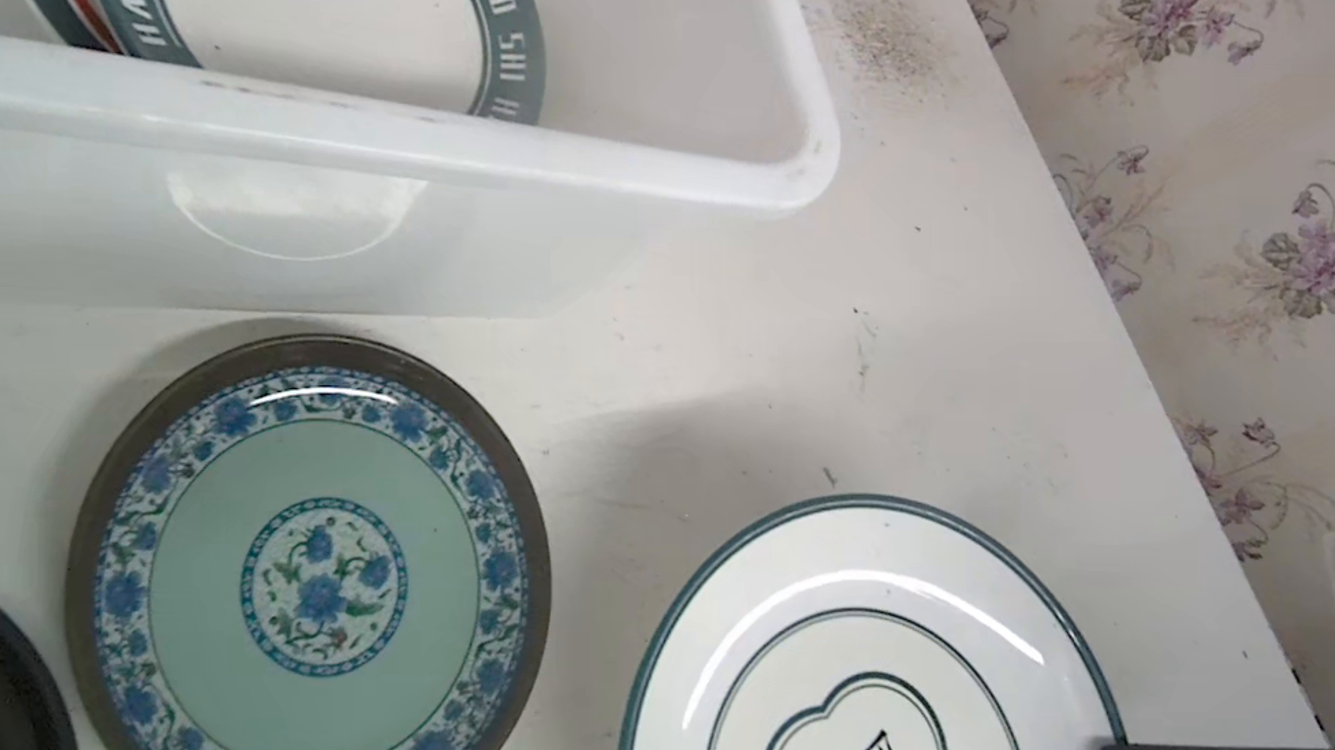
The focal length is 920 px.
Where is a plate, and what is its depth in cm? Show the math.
Pixel: (305, 573)
Edge pixels: (69, 595), (548, 595)
Apparent size = 548 - 69 = 479 px
Actual size ≈ 14.8 cm
Distance from the camera = focal length × actual size / apparent size = 920 × 14.8 / 479 = 28.4 cm
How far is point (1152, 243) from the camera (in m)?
0.741
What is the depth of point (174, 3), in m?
0.335
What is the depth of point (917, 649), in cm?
32.8
